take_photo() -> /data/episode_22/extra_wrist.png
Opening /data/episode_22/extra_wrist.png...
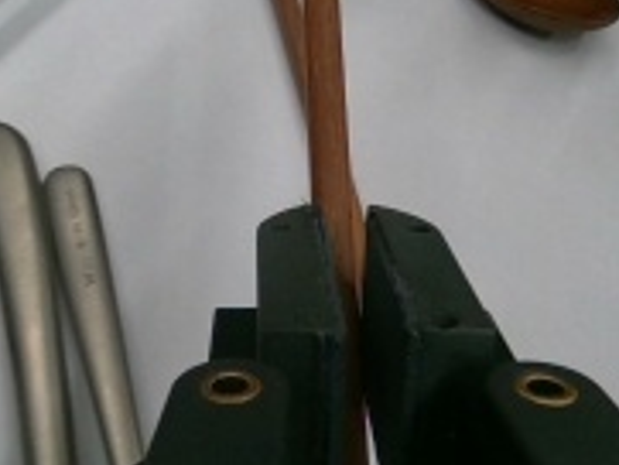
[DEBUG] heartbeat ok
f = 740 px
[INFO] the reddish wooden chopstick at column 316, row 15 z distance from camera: 122 millimetres
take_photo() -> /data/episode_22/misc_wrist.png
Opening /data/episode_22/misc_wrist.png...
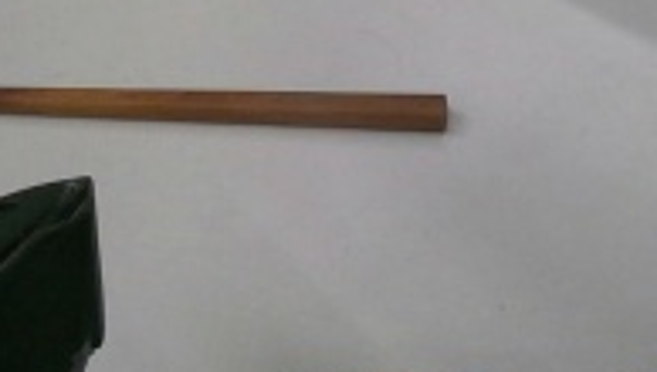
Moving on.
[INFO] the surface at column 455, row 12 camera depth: 198 millimetres
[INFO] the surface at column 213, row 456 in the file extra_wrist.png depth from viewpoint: 61 millimetres
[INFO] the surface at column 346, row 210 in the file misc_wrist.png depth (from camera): 164 millimetres
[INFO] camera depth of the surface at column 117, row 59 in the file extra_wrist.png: 221 millimetres
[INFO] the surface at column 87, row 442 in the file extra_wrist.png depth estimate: 158 millimetres
